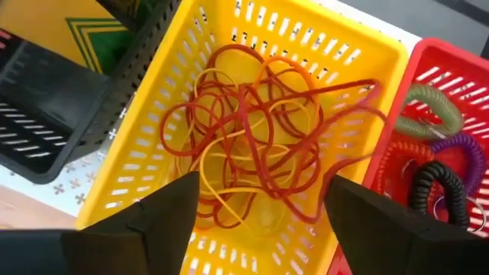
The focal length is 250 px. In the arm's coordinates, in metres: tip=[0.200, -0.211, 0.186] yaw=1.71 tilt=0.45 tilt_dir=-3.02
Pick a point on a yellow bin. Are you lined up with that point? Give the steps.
Yellow bin: pixel (191, 145)
Spot straight below the gripper: (258, 175)
Gap right in the image ≈ -0.043 m
Gap up in the image ≈ 0.018 m
Image right, in the arm's axes = (cos(yaw), sin(yaw)) = (cos(1.71), sin(1.71)) = (-0.139, 0.990)
Image up, in the arm's axes = (-sin(yaw), cos(yaw)) = (-0.990, -0.139)
Move = gap right × image right + gap up × image up = -0.043 × (-0.139, 0.990) + 0.018 × (-0.990, -0.139) = (-0.012, -0.045) m
Goal = tip + move = (0.200, -0.211) + (-0.012, -0.045) = (0.188, -0.256) m
Distance to move = √((-0.012)² + (-0.045)²) = 0.047 m
Lined up (within 0.02 m)? 0.047 ≥ 0.02, so no
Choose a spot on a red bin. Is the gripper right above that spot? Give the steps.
Red bin: pixel (458, 91)
Spot straight below the gripper: (258, 175)
Gap right in the image ≈ 0.115 m
Gap up in the image ≈ 0.050 m
Image right, in the arm's axes = (cos(yaw), sin(yaw)) = (cos(1.71), sin(1.71)) = (-0.139, 0.990)
Image up, in the arm's axes = (-sin(yaw), cos(yaw)) = (-0.990, -0.139)
Move = gap right × image right + gap up × image up = 0.115 × (-0.139, 0.990) + 0.050 × (-0.990, -0.139) = (-0.065, 0.107) m
Goal = tip + move = (0.200, -0.211) + (-0.065, 0.107) = (0.135, -0.104) m
Distance to move = √((-0.065)² + 0.107²) = 0.125 m
Lined up (within 0.02 m)? 0.125 ≥ 0.02, so no
